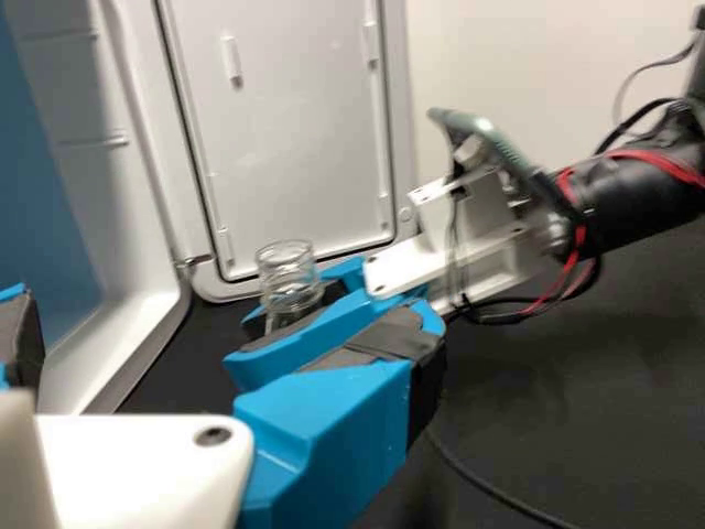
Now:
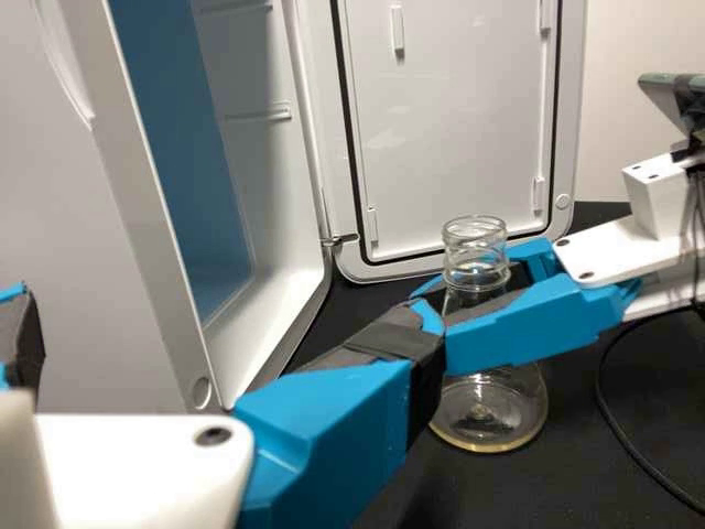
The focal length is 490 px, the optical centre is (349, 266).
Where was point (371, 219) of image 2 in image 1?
[224, 239]
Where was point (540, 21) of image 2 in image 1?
[367, 53]
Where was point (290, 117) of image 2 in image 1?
[127, 142]
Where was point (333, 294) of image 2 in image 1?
[193, 314]
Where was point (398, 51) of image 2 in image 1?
[234, 79]
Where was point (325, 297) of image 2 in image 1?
[183, 317]
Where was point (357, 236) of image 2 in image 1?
[211, 256]
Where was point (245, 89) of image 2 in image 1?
[76, 115]
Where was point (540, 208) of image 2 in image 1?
[386, 222]
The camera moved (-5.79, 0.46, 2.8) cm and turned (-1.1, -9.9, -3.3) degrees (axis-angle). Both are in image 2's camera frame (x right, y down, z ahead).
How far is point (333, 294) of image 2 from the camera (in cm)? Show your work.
Same point in image 1: (193, 314)
Lens distortion: small
Corrected for the turn = (193, 314) rotated by (1.1, 9.9, 3.3) degrees = (280, 297)
Parallax in x = 280 − 333 = -53 px
Pixels from centre = 280 − 349 = -69 px
Depth = (focal length × move right − pixels from centre × move ahead) / parallax = (490 × (-5.79) − (-69) × 2.8) / (-53) = (-2837.1 − (-193.2)) / (-53) = -2643.9 / (-53) = 49.9 cm
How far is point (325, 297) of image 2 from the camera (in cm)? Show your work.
Same point in image 1: (183, 317)
Lens distortion: small
Corrected for the turn = (183, 317) rotated by (1.1, 9.9, 3.3) degrees = (271, 299)
Parallax in x = 271 − 325 = -54 px
Pixels from centre = 271 − 349 = -78 px
Depth = (focal length × move right − pixels from centre × move ahead) / parallax = (490 × (-5.79) − (-78) × 2.8) / (-54) = (-2837.1 − (-218.4)) / (-54) = -2618.7 / (-54) = 48.5 cm
